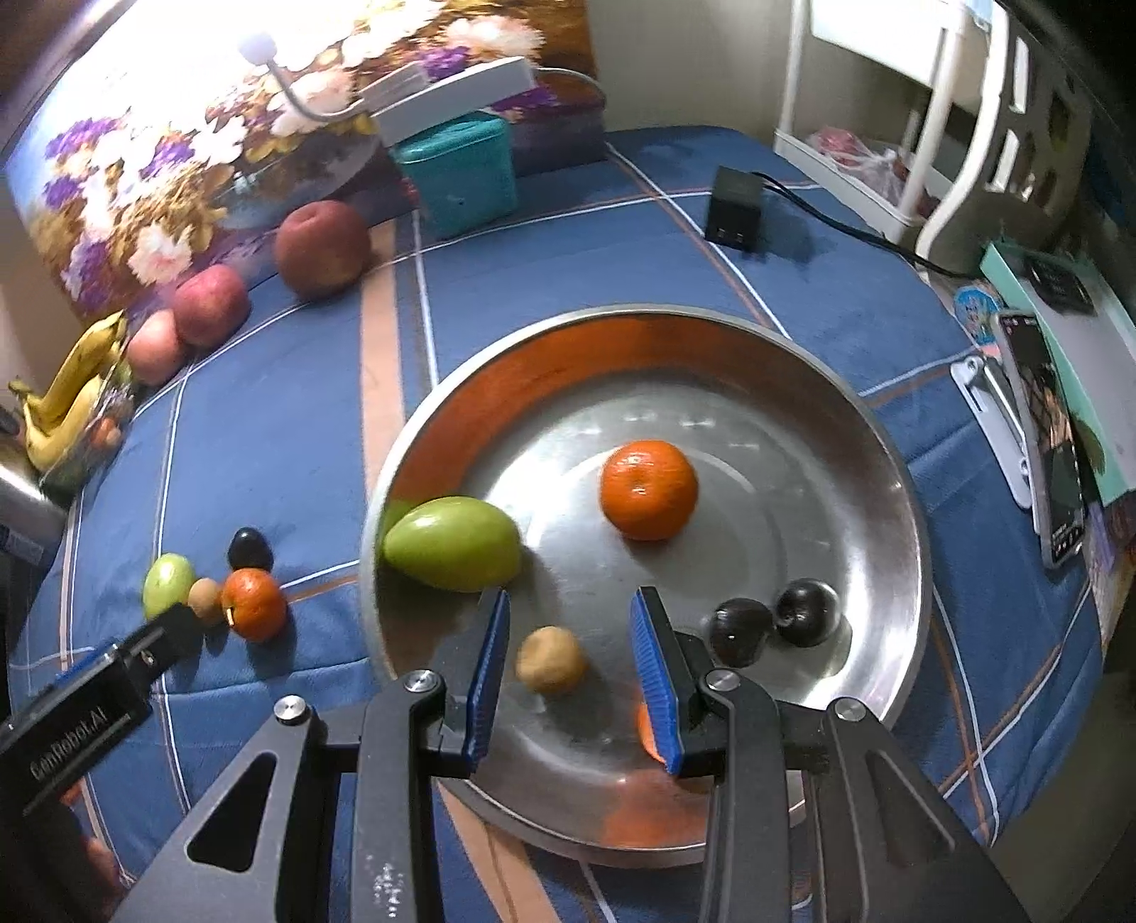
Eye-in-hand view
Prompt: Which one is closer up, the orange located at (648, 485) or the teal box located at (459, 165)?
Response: The orange.

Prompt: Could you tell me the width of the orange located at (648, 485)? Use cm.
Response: Around 3.7cm.

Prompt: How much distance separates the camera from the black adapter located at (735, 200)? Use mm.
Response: Around 224mm.

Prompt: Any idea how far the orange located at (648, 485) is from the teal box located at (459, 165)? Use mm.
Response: Around 258mm.

